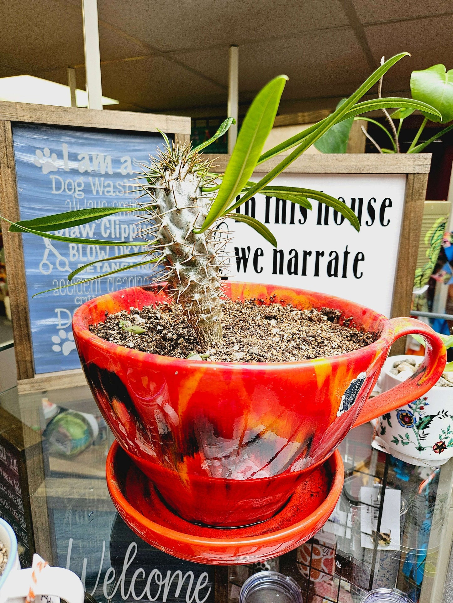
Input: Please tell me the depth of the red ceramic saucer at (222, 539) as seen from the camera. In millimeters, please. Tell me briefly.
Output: The depth of the red ceramic saucer at (222, 539) is 281mm.
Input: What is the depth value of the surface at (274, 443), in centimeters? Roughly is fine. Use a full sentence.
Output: The range from the camera to the surface at (274, 443) is 26cm.
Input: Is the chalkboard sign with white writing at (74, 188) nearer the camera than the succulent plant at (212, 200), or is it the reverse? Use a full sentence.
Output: Of the chalkboard sign with white writing at (74, 188) and the succulent plant at (212, 200), the camera is closer to the succulent plant.
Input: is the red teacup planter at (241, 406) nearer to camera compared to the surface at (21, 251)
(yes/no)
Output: yes
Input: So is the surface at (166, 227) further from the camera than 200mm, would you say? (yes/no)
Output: yes
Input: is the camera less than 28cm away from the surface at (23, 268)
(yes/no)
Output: no
